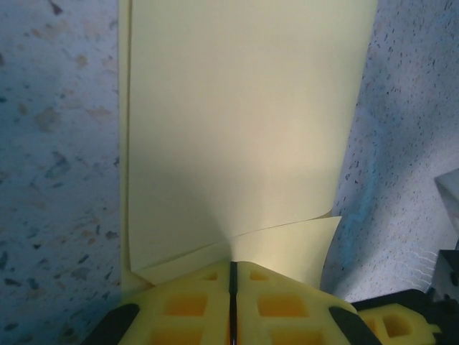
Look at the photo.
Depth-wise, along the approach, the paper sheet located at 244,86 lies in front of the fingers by 0.5 in.
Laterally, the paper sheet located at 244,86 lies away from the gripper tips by 0.1 in to the right.
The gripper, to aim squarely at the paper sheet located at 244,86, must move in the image up.
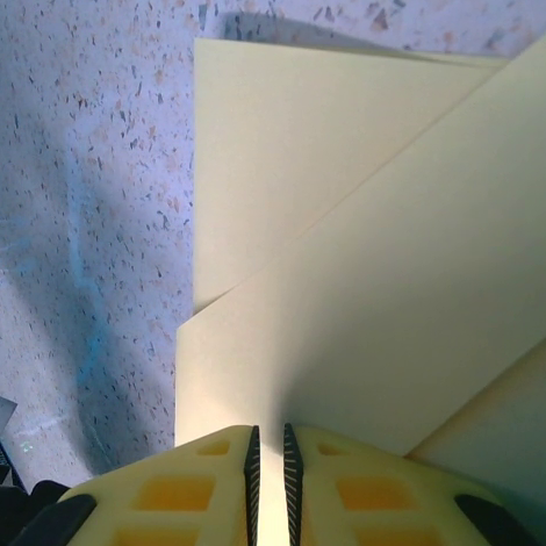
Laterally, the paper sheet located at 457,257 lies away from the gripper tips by 1.0 in to the right.
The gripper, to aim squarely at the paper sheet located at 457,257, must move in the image up.
